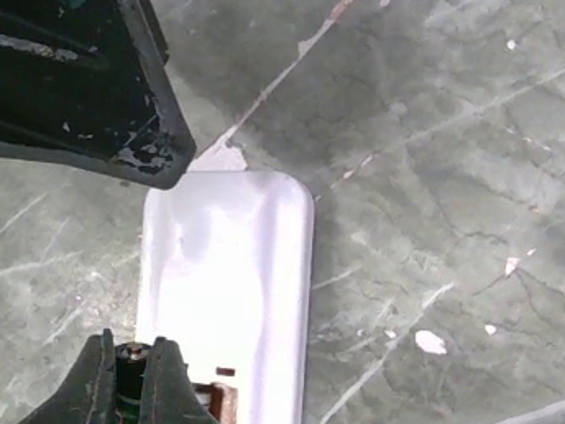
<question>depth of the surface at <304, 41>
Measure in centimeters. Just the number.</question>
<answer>21.9</answer>
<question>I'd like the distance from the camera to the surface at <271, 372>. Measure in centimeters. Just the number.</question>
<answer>18.7</answer>
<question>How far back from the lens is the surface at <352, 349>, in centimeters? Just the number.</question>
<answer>20.3</answer>
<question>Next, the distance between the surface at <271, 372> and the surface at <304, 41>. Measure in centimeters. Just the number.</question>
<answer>9.8</answer>
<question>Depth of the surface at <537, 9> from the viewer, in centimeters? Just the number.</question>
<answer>20.4</answer>
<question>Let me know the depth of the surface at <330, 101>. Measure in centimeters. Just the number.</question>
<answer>21.4</answer>
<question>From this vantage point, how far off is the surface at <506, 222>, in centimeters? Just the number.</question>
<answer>19.8</answer>
